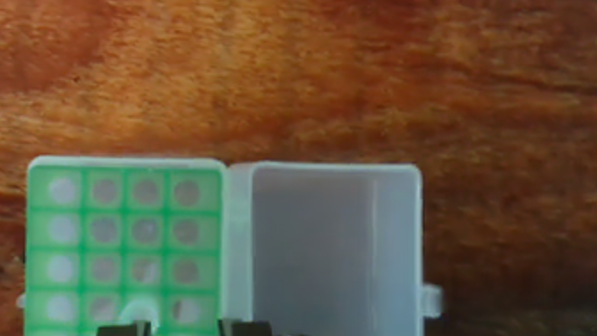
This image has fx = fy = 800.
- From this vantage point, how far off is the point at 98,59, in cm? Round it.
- It's roughly 46 centimeters from the lens.
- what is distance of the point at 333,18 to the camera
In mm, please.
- I'd estimate 478 millimeters.
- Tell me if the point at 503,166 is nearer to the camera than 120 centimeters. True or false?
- true
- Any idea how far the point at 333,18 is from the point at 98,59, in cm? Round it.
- They're about 14 centimeters apart.
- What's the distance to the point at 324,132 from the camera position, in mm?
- Roughly 480 millimeters from the viewpoint.
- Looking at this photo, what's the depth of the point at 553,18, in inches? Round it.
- I'd estimate 19 inches.
